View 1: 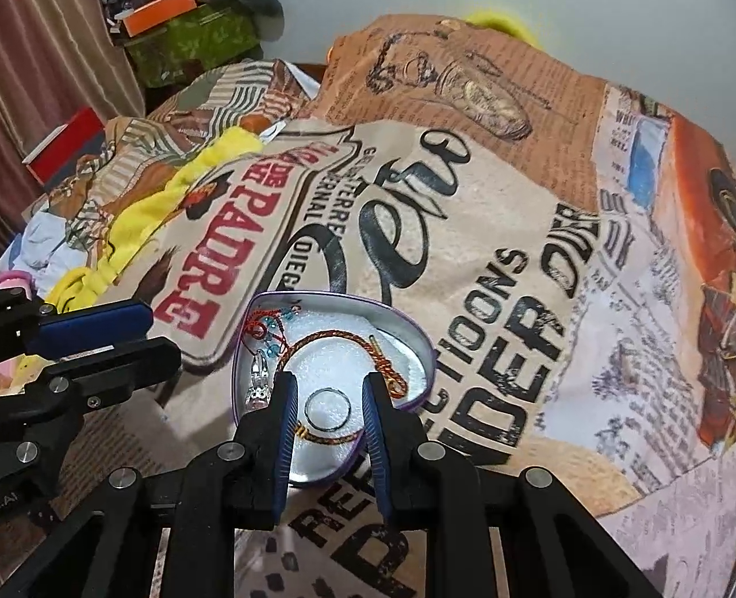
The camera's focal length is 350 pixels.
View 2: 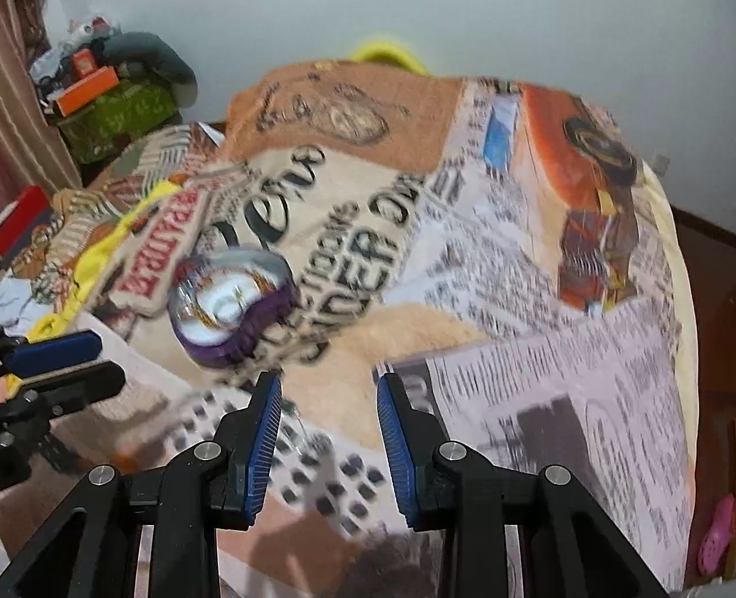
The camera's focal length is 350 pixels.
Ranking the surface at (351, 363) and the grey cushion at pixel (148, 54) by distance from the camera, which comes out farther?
The farther one is the grey cushion at pixel (148, 54).
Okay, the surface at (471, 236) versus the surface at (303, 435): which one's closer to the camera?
I'd say the surface at (303, 435).
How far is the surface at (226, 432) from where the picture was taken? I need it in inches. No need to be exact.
Estimated at 3 in.
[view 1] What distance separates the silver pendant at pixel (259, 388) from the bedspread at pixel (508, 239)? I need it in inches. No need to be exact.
My estimate is 7 in.
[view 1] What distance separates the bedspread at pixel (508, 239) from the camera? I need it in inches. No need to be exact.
Estimated at 9 in.
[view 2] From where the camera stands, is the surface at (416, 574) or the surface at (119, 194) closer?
The surface at (416, 574) sits closer.
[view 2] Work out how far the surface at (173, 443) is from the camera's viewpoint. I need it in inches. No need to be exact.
It's 7 in away.
